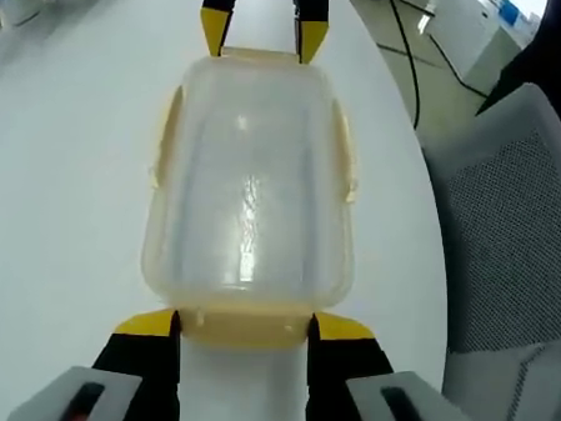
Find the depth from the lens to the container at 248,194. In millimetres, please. Approx. 189mm.
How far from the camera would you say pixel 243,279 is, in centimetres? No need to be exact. Approx. 17cm.
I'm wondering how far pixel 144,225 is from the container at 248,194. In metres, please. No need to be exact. Approx. 0.09m.
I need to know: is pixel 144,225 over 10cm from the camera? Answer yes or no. Yes.
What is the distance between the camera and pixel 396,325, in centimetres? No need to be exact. Approx. 20cm.
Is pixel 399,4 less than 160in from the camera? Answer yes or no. Yes.
